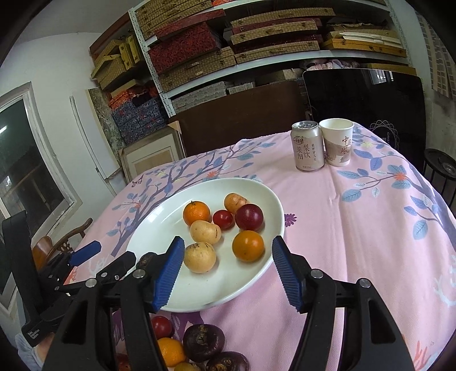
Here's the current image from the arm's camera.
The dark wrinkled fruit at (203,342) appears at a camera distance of 0.126 m.
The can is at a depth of 0.286 m.
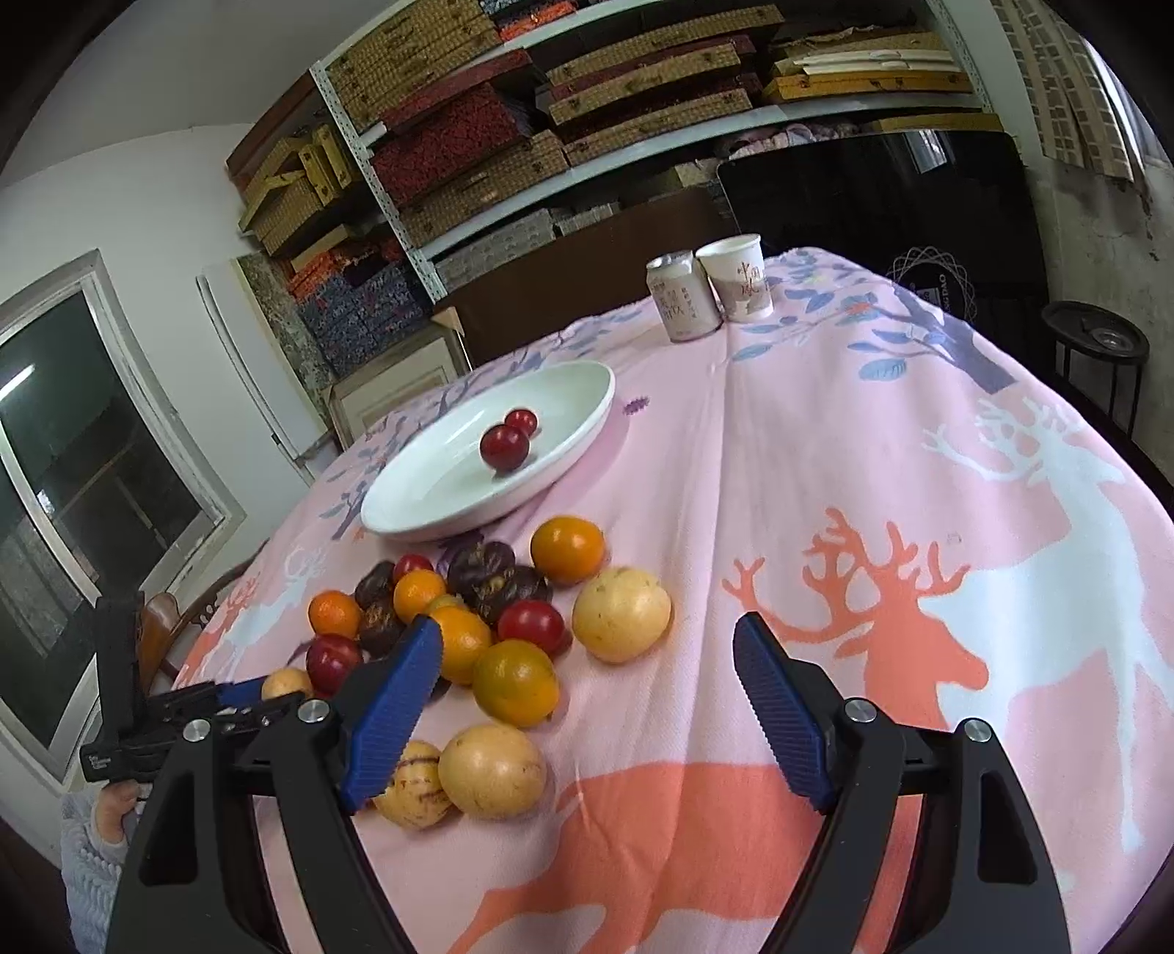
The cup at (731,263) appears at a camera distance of 0.390 m.
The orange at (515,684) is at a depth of 0.169 m.
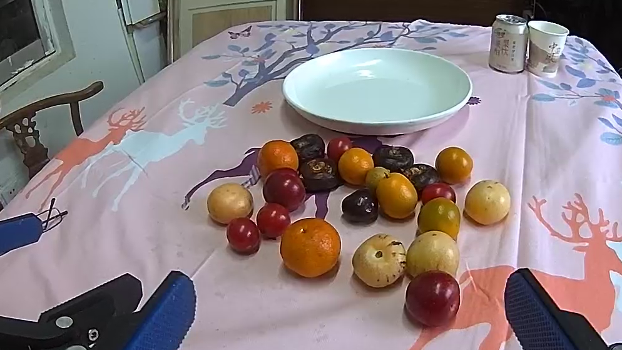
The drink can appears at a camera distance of 0.569 m.
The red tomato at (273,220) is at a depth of 0.336 m.
